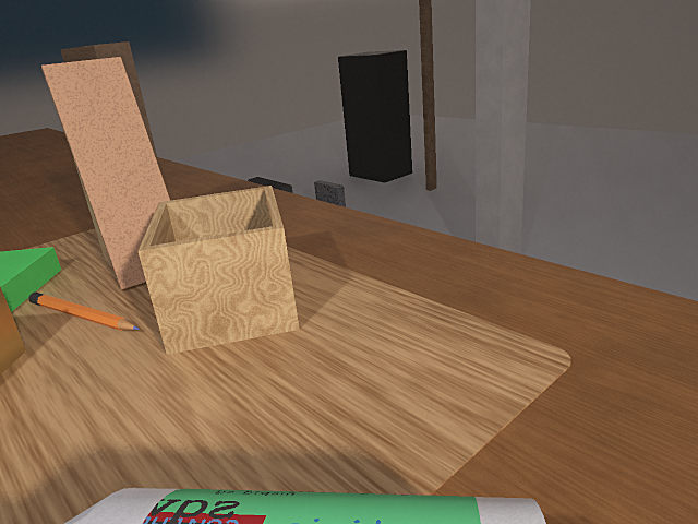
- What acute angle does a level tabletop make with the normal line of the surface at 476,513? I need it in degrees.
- about 69 deg
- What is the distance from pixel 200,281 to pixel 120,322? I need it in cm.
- about 8 cm
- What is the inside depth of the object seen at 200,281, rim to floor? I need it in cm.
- about 6 cm
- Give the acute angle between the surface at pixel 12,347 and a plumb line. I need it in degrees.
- about 0 deg
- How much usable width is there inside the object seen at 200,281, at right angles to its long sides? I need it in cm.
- about 7 cm
